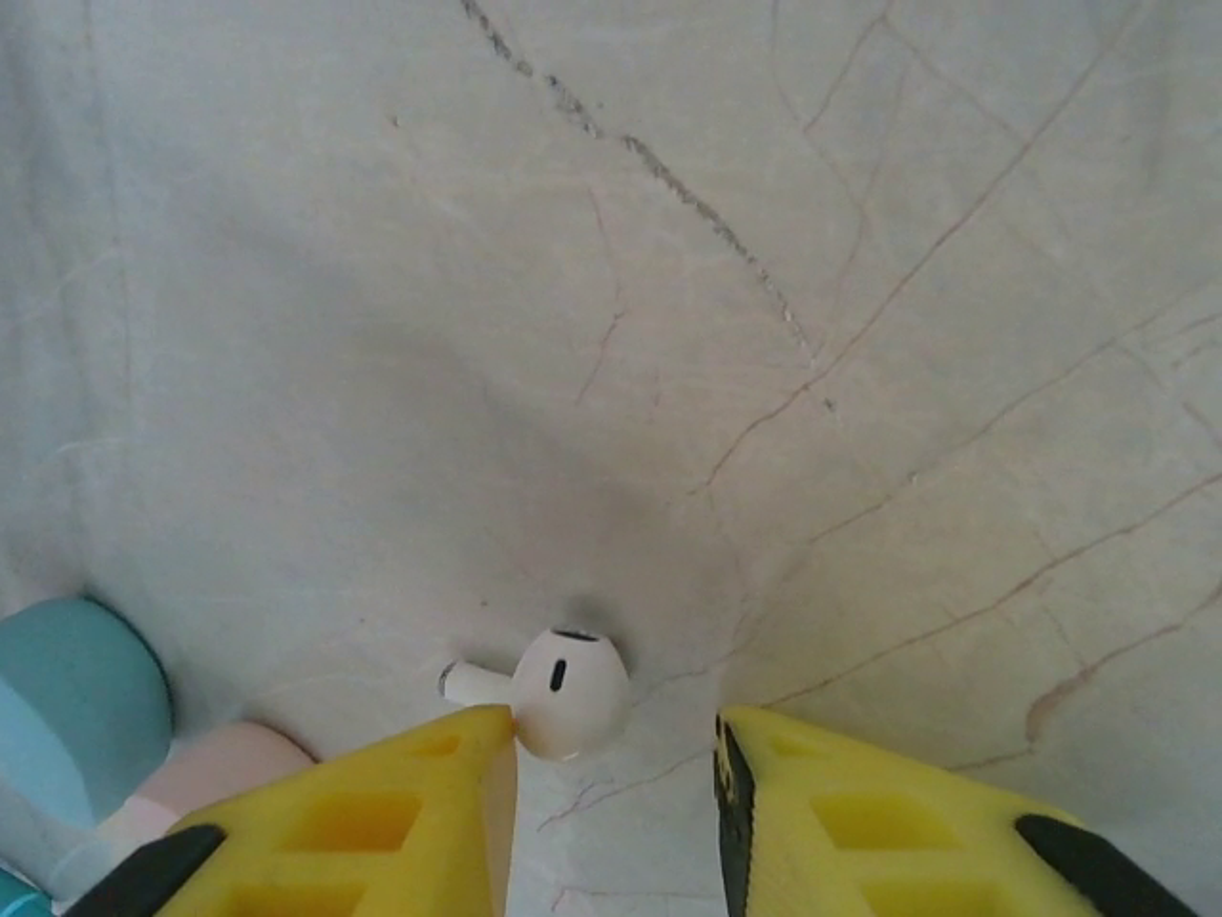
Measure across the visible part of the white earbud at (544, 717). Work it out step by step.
Actual size ≈ 1.4 cm
Edge pixels: (524, 655), (559, 760)
Apparent size = √((559 - 524)² + (760 - 655)²) = 111 px
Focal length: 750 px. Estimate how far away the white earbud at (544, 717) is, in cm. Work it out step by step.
Depth = focal length × actual size / apparent size = 750 × 1.4 / 111 = 9.5 cm
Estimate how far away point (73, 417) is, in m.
0.132
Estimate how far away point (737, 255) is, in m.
0.065
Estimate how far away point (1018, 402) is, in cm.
6.0
